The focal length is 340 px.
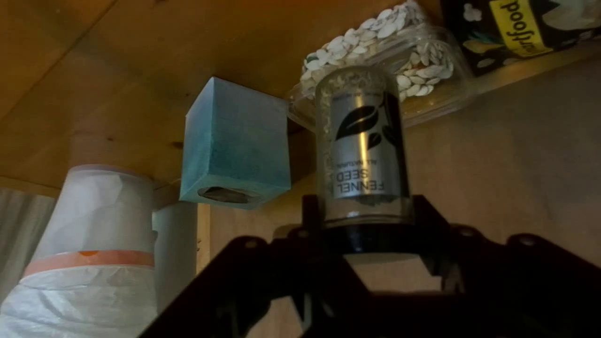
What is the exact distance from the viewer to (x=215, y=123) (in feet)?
1.33

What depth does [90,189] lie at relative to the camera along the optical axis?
2.142 ft

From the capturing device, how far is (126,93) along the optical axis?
0.46 metres

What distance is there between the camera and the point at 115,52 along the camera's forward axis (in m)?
0.39

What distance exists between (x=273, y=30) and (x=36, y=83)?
0.31m

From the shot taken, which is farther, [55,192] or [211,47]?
[55,192]

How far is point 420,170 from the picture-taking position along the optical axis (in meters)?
0.42

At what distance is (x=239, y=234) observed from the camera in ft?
1.89

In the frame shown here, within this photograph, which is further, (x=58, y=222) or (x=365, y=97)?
(x=58, y=222)

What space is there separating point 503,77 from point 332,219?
339 millimetres

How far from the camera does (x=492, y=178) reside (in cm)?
36.8

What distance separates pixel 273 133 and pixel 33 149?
45.8cm

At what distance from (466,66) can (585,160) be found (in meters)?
0.14

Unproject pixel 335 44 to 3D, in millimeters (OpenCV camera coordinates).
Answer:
(35, -137, 372)

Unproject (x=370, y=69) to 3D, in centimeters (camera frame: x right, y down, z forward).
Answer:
(3.3, -5.0, 16.9)

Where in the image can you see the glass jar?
(363, 141)

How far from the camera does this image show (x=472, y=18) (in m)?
0.32

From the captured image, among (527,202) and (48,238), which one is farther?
(48,238)
